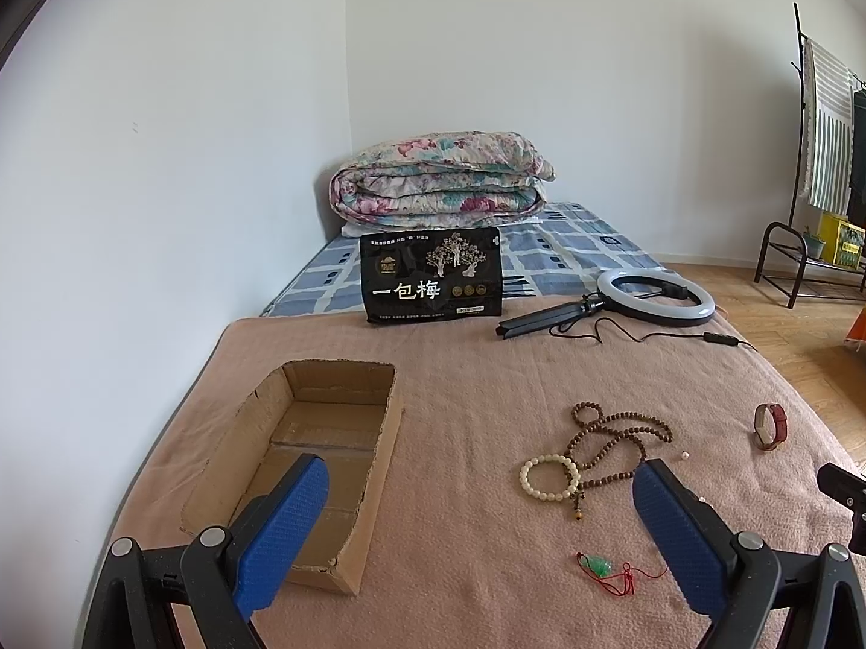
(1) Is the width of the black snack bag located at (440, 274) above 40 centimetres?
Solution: Nope
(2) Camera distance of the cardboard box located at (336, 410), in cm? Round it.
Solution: I'd say 44 centimetres.
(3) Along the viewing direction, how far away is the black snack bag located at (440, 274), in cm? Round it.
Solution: Its depth is about 61 centimetres.
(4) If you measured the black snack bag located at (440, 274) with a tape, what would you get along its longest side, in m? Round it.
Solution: About 0.23 metres, I think.
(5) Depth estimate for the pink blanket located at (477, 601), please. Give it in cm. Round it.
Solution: 25 centimetres from the camera.
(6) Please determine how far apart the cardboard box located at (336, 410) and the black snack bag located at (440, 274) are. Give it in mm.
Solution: My estimate is 286 millimetres.
